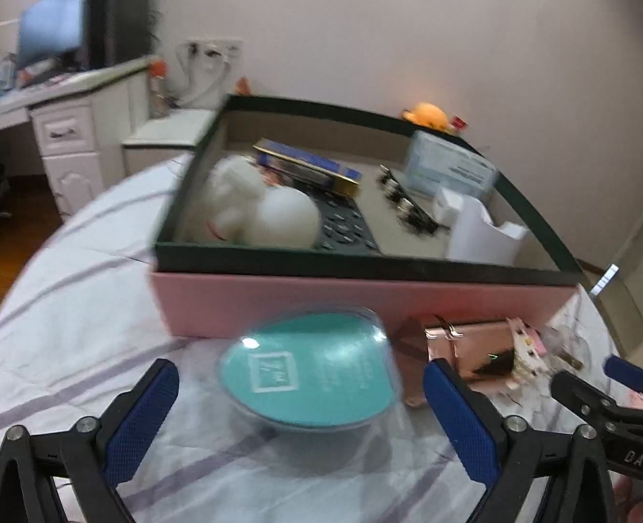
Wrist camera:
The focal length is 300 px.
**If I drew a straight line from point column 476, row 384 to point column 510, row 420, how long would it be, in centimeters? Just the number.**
5.7

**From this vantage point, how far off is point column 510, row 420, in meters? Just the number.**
0.065

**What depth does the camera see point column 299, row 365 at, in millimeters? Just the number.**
108

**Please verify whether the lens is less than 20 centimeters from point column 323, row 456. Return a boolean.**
True

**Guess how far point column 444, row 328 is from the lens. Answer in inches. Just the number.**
5.0

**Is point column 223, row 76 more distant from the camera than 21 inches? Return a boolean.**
True

